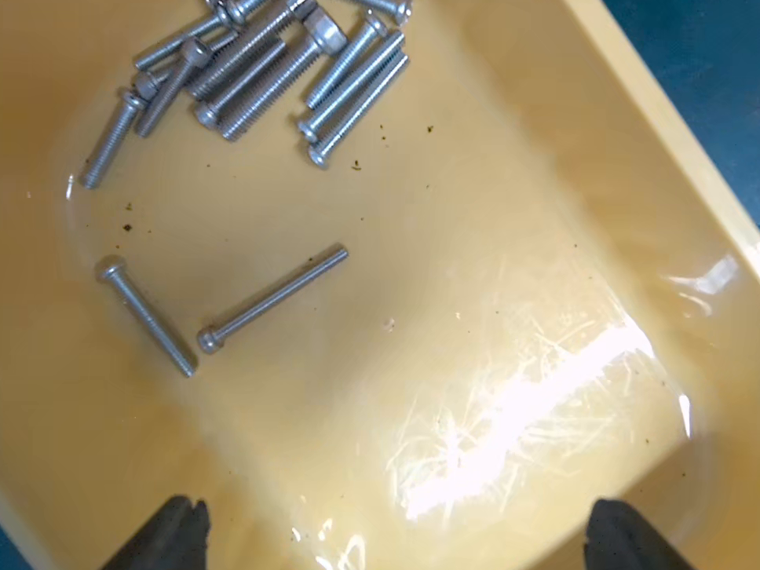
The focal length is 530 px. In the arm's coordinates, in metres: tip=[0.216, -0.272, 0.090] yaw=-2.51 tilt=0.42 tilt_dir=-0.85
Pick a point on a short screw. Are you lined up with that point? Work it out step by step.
Short screw: pixel (319, 151)
Where the gripper would land: (407, 386)
Error right in the image ≈ -0.027 m
Error up in the image ≈ 0.072 m
Image right, in the arm's axes = (cos(yaw), sin(yaw)) = (cos(-2.51), sin(-2.51)) = (-0.807, -0.590)
Image up, in the arm's axes = (-sin(yaw), cos(yaw)) = (0.590, -0.807)
Move = error right × image right + error up × image up = -0.027 × (-0.807, -0.590) + 0.072 × (0.590, -0.807) = (0.064, -0.042) m
Goal = tip + move = (0.216, -0.272) + (0.064, -0.042) = (0.280, -0.314) m
Length of the move = √(0.064² + (-0.042)²) = 0.077 m
Lined up (within 0.02 m)? 0.077 ≥ 0.02, so no
